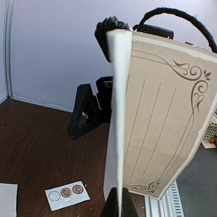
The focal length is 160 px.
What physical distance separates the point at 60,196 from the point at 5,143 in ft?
0.965

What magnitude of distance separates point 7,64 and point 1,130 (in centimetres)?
36.8

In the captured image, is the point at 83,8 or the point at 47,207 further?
the point at 83,8

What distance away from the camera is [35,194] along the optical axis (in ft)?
1.178

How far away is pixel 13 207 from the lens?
304 millimetres

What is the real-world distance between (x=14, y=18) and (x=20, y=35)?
0.316 ft

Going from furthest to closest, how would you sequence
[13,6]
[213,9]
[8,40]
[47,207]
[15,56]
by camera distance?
1. [15,56]
2. [8,40]
3. [13,6]
4. [213,9]
5. [47,207]

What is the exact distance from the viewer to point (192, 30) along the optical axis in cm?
55.4

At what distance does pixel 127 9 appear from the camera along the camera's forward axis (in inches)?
21.61

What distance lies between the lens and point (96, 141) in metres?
0.601

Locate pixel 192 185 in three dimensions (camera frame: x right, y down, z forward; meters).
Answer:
(0.308, 0.283, 0.470)

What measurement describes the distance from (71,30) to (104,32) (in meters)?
0.542

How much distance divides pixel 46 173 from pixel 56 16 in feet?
2.036

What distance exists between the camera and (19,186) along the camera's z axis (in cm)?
36.6

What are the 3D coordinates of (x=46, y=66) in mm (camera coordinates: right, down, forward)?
(-302, -203, 699)

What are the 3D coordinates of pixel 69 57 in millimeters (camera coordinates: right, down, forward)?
(-179, -230, 671)

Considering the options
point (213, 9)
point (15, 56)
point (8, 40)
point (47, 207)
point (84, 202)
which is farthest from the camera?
point (15, 56)

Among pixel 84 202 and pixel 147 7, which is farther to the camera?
pixel 147 7

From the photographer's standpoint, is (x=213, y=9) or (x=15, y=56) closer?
(x=213, y=9)

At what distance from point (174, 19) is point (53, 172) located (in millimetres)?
732

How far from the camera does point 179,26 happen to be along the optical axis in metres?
0.555

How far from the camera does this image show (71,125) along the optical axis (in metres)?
0.175

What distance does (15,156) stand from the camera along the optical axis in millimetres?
448
